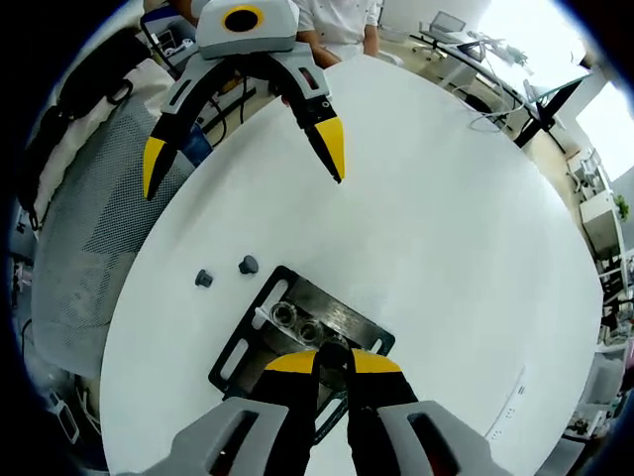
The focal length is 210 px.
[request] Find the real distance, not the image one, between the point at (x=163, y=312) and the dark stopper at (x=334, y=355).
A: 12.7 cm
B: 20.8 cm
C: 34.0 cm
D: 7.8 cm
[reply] B
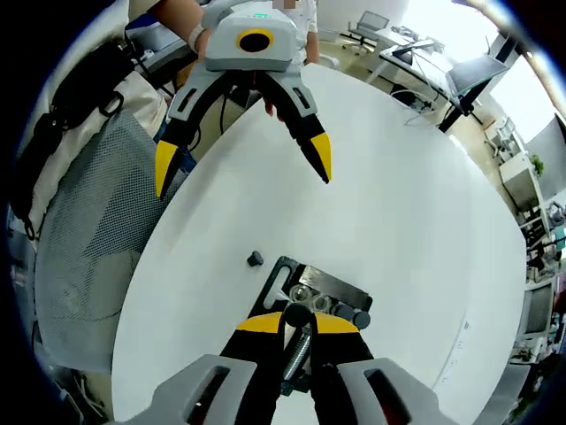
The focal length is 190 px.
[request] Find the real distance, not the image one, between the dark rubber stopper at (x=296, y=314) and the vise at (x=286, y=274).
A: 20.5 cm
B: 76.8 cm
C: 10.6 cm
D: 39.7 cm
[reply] C
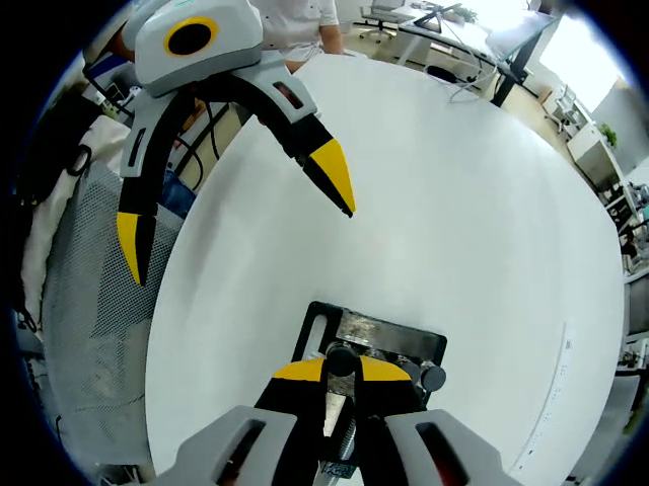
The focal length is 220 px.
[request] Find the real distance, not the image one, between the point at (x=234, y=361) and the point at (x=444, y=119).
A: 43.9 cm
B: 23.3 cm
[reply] A
